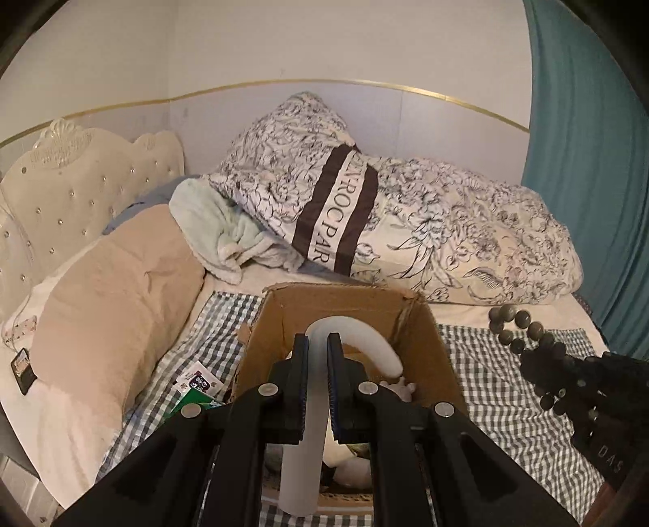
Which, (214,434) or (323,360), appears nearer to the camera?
(214,434)

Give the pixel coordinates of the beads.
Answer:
(523, 323)

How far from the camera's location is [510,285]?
0.501m

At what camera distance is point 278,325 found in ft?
1.220

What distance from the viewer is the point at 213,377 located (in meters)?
0.365

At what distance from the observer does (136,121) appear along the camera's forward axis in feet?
2.949

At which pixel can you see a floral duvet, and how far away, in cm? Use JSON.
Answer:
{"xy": [446, 227], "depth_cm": 52.1}

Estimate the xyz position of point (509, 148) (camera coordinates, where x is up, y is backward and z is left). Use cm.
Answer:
(66.7, -86.0, -100.0)

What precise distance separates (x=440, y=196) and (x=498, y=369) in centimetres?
44.2

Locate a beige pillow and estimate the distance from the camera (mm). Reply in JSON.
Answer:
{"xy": [122, 300], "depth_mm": 354}

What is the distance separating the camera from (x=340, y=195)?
497 millimetres

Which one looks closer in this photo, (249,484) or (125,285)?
(249,484)

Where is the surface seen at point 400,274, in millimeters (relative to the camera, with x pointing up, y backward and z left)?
(9, -510, -180)

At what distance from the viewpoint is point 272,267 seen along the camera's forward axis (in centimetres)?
65.2

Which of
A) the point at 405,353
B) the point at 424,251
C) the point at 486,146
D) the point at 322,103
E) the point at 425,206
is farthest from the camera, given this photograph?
the point at 486,146

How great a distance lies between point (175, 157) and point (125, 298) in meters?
1.227

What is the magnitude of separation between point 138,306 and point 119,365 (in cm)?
13.2

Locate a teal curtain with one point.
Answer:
(588, 162)

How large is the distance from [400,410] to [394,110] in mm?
1255

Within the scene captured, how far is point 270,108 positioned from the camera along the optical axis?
41.49 inches

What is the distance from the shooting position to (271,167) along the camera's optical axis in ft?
2.165

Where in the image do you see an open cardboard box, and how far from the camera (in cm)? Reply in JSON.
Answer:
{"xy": [430, 324], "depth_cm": 30.4}

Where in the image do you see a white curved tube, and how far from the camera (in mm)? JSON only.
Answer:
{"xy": [365, 337], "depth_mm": 133}
